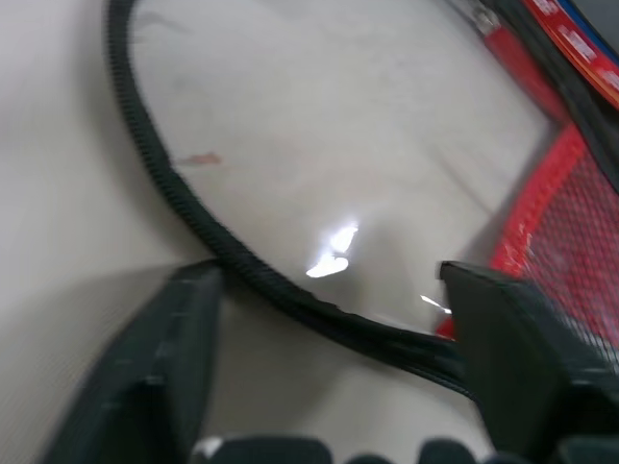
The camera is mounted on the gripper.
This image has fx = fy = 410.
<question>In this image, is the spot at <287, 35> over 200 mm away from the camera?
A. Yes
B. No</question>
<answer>B</answer>
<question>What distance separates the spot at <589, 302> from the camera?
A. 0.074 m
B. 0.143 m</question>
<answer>B</answer>
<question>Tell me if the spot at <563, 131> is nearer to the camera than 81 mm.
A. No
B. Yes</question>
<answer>A</answer>
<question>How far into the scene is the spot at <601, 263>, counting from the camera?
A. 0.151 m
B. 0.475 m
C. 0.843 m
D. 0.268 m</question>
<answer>A</answer>
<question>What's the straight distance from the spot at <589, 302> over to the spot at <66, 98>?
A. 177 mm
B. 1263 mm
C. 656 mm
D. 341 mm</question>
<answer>A</answer>
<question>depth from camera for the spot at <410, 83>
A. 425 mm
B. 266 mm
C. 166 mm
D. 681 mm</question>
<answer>C</answer>
